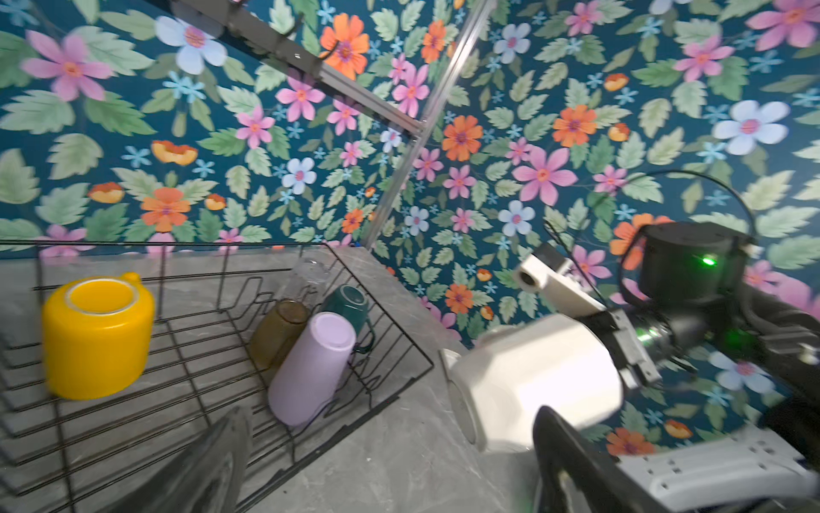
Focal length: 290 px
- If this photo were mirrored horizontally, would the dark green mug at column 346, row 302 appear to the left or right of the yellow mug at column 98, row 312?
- Left
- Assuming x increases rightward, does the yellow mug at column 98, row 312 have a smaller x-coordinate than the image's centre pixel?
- Yes
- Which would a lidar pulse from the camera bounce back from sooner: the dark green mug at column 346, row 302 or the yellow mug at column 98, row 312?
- The yellow mug
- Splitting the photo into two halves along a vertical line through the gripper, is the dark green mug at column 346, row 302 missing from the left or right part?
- Right
